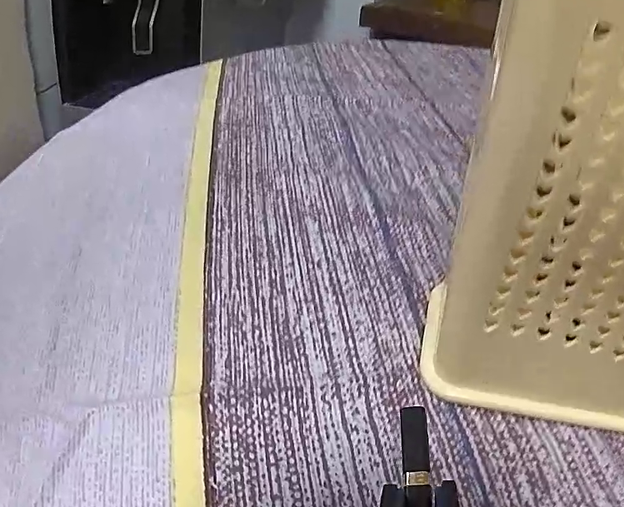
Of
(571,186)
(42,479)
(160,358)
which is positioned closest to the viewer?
(571,186)

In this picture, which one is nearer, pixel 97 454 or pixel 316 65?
pixel 97 454

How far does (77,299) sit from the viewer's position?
8.24 inches

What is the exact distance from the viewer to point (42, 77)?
0.802 m

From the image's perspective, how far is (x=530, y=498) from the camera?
0.138 m

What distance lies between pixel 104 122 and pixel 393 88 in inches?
8.89

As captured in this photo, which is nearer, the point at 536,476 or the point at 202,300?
the point at 536,476

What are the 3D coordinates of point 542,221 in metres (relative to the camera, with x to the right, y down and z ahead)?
(0.056, -0.010, 0.118)

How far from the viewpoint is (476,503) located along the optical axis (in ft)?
0.452

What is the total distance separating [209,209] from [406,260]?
0.103 metres

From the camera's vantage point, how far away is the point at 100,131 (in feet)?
1.106

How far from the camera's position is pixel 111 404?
0.166 metres

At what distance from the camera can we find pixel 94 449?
0.502 feet

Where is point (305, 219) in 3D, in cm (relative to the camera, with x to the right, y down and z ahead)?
(-0.4, -1.7, 25.5)

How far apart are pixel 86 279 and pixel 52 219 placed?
0.064 meters

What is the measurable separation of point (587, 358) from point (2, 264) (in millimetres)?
265

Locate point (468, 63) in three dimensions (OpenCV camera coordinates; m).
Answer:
(0.149, -0.202, 0.487)

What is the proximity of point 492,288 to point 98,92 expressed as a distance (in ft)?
2.904

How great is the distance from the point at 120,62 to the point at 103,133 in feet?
1.745

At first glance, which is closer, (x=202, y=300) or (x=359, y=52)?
(x=202, y=300)

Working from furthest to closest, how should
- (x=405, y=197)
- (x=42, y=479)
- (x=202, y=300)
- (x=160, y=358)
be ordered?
(x=405, y=197) > (x=202, y=300) > (x=160, y=358) > (x=42, y=479)

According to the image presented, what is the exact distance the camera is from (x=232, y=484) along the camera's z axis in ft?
0.475

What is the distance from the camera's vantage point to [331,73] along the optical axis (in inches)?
16.98
